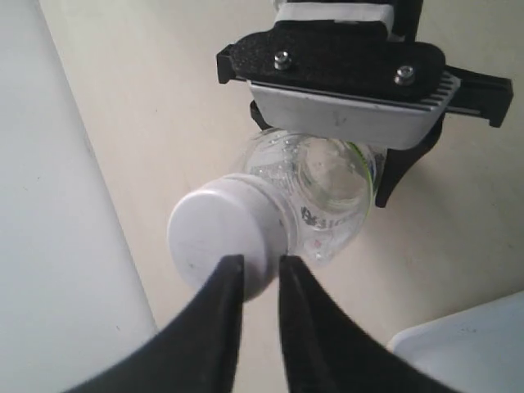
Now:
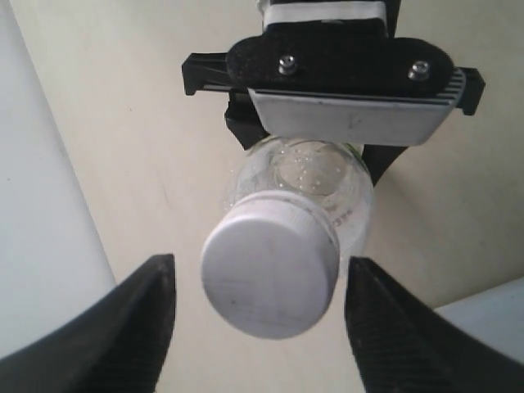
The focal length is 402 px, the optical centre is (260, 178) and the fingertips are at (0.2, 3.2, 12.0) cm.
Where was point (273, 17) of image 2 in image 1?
[283, 15]
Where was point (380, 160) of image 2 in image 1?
[400, 164]
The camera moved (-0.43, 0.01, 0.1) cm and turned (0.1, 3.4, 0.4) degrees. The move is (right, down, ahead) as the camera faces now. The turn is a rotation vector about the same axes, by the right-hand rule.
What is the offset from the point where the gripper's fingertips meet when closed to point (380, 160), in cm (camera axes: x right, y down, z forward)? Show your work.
Same point in image 1: (400, 164)
Lens distortion: small
Corrected for the turn = (400, 164) rotated by (-0.1, -3.4, -0.4) degrees = (374, 164)
Shift in x = 374 - 380 = -6 px, too small to triangulate
Depth by eye ~ 20.1 cm
Right of the camera = (x - centre x) * depth / focal length = (380 - 260) * 20.1 / 402 = 6.0 cm
Down from the camera = (y - centre y) * depth / focal length = (160 - 178) * 20.1 / 402 = -0.9 cm
From the fingertips = (right, down, depth) - fingertips = (6.0, -0.9, 20.1) - (0.2, 3.2, 12.0) = (5.8, -4.1, 8.1) cm
If I closed now, would that point be between the fingertips? no
